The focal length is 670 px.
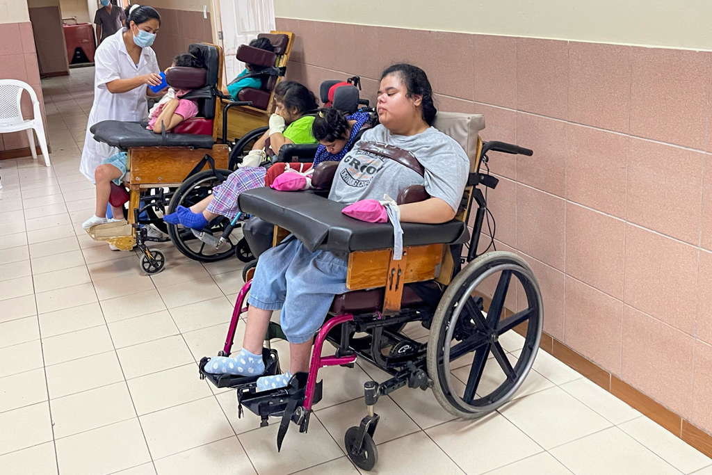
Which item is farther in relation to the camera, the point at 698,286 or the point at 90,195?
the point at 90,195

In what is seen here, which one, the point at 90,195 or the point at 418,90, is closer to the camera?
the point at 418,90

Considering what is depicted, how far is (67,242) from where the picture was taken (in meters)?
4.15

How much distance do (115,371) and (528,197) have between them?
5.83ft

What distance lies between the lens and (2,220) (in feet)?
15.2

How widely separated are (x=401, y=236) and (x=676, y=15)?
38.7 inches

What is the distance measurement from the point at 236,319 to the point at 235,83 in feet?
6.57

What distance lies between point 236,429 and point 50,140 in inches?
224

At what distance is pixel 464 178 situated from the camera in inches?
82.6

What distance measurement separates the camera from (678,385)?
6.95 feet

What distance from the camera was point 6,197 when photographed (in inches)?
203

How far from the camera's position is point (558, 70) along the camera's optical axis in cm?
234

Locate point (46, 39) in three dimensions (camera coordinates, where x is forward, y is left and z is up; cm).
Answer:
(1142, 526, 335)

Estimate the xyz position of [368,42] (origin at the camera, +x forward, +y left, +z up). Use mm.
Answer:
(3471, -63, 1005)

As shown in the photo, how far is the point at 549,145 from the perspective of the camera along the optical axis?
2.45 m

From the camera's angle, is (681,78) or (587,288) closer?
(681,78)

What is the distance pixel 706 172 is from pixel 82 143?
20.7ft

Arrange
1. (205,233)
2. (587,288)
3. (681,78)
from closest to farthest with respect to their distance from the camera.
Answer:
1. (681,78)
2. (587,288)
3. (205,233)

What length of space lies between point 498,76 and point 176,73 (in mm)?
1722

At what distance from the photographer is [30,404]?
2506 mm

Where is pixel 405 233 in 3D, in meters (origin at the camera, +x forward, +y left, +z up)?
(1.93, -0.14, 0.01)

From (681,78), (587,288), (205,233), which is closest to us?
(681,78)

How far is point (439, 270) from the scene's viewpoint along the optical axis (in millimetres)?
2166
